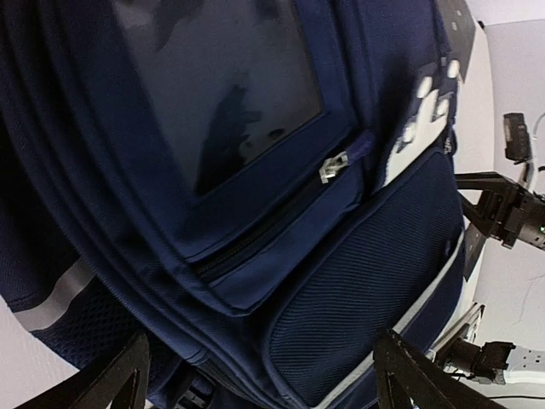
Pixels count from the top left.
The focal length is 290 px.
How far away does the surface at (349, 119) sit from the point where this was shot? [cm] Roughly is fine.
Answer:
15 cm
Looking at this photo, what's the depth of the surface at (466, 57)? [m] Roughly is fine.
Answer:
0.36 m
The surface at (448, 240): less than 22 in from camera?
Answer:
yes
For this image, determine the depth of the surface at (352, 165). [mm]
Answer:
153 mm
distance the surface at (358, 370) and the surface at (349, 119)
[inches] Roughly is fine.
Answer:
7 in
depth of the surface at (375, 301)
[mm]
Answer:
178 mm
